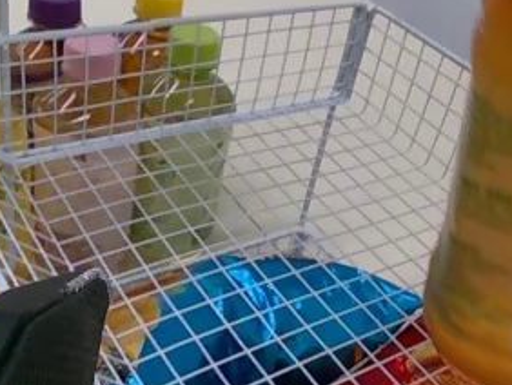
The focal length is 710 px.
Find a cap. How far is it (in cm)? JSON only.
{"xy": [55, 2], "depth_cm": 40.7}
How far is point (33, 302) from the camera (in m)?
0.080
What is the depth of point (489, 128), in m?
0.167
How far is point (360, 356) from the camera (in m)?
0.356
